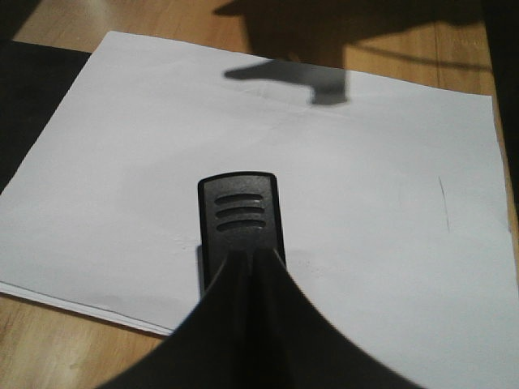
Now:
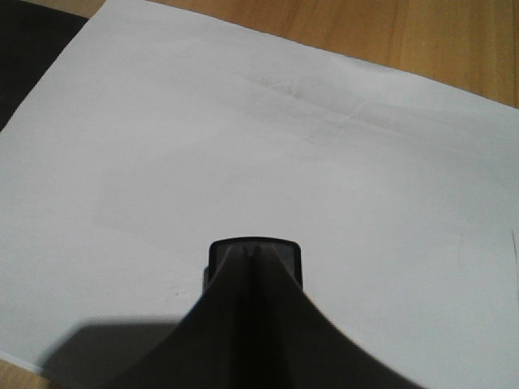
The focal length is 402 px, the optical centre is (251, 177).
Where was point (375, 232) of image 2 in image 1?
[334, 190]
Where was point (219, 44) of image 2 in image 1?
[199, 64]
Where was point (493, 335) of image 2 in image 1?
[431, 253]
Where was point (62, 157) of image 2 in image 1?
[82, 159]
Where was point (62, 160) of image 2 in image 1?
[82, 161]
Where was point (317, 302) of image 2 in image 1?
[293, 243]
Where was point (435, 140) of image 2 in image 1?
[376, 118]
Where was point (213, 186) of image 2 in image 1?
[205, 169]
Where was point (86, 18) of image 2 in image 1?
[89, 52]
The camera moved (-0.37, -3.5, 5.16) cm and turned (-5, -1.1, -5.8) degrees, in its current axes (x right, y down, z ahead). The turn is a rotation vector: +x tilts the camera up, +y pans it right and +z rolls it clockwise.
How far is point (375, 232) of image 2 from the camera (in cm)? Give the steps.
Same point in image 1: (334, 190)
Lens distortion: small
With the camera's turn undone = (334, 190) rotated by (5, 1.1, 5.8) degrees = (342, 164)
Disparity in y = 164 - 232 = -68 px
Pixels from centre = 164 - 177 = -13 px
Depth = (focal length · move down - pixels from centre · move ahead) / disparity = (402 · (-3.5) - (-13) · 5.16) / (-68) = (-1407 - (-67.08)) / (-68) = -1339.92 / (-68) = 19.7 cm
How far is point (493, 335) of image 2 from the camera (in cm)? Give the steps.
Same point in image 1: (431, 253)
Lens distortion: small
With the camera's turn undone = (431, 253) rotated by (5, 1.1, 5.8) degrees = (431, 236)
Disparity in y = 236 - 335 = -99 px
Pixels from centre = 236 - 177 = 59 px
Depth = (focal length · move down - pixels from centre · move ahead) / disparity = (402 · (-3.5) - 59 · 5.16) / (-99) = (-1407 - 304.44) / (-99) = -1711.44 / (-99) = 17.3 cm
